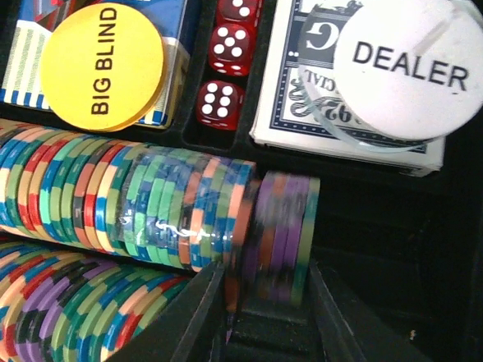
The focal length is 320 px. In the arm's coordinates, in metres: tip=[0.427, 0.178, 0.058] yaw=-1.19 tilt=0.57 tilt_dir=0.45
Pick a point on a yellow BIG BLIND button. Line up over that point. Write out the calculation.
Yellow BIG BLIND button: pixel (103, 57)
Going straight down, the gripper lands at: (266, 280)
Gap right in the picture ≈ -0.058 m
Gap up in the picture ≈ 0.074 m
Picture right, in the arm's axes = (cos(yaw), sin(yaw)) = (cos(-1.19), sin(-1.19)) = (0.372, -0.928)
Picture up, in the arm's axes = (-sin(yaw), cos(yaw)) = (0.928, 0.372)
Move = gap right × picture right + gap up × picture up = -0.058 × (0.372, -0.928) + 0.074 × (0.928, 0.372) = (0.047, 0.081) m
New position = tip + move = (0.427, 0.178) + (0.047, 0.081) = (0.474, 0.259) m
Length of the move = √(0.047² + 0.081²) = 0.094 m
Lined up before moving (within 0.02 m)? 0.094 ≥ 0.02, so no
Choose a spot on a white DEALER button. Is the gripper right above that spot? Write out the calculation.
White DEALER button: pixel (415, 64)
Going straight down, the gripper lands at: (266, 280)
Gap right in the picture ≈ 0.046 m
Gap up in the picture ≈ 0.064 m
Picture right, in the arm's axes = (cos(yaw), sin(yaw)) = (cos(-1.19), sin(-1.19)) = (0.372, -0.928)
Picture up, in the arm's axes = (-sin(yaw), cos(yaw)) = (0.928, 0.372)
Move = gap right × picture right + gap up × picture up = 0.046 × (0.372, -0.928) + 0.064 × (0.928, 0.372) = (0.077, -0.019) m
New position = tip + move = (0.427, 0.178) + (0.077, -0.019) = (0.504, 0.159) m
Length of the move = √(0.077² + (-0.019)²) = 0.079 m
Lined up (within 0.02 m)? 0.079 ≥ 0.02, so no
